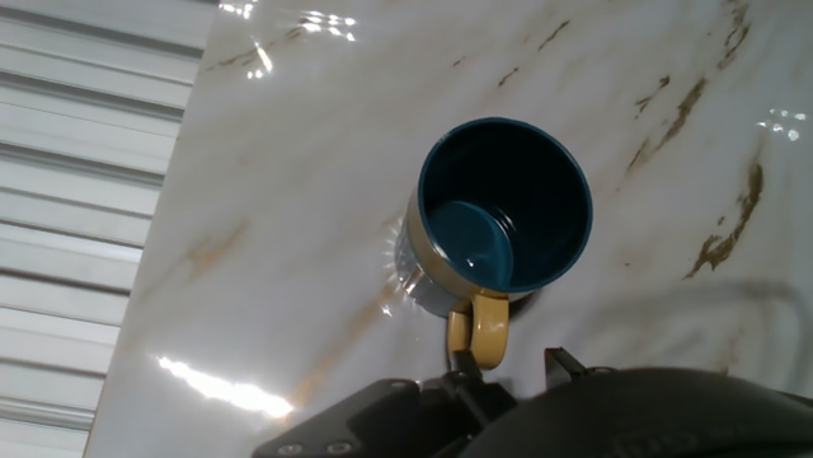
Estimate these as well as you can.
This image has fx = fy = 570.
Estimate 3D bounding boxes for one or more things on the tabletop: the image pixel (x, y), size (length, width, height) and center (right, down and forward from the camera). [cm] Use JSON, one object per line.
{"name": "blue mug", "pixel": [498, 209], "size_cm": [9.8, 8.5, 10.4], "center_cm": [3.4, 0.8, 30.6]}

